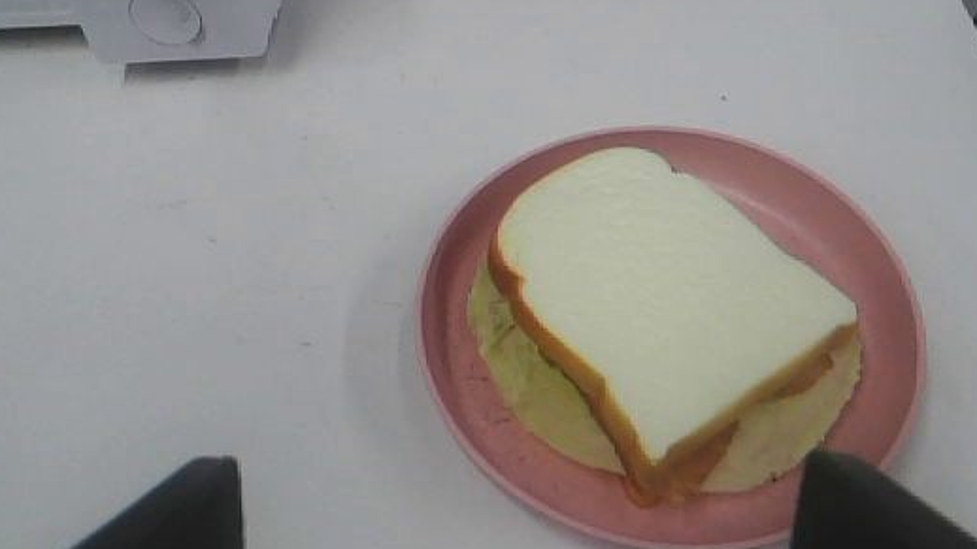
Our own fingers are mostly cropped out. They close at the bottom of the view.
Are the gripper fingertips closer than 0.12m to the sandwich located at (670, 306)? Reply YES or NO. NO
Give me the fingertip distance to the round pink plate located at (483, 410). I need it in m. 0.279
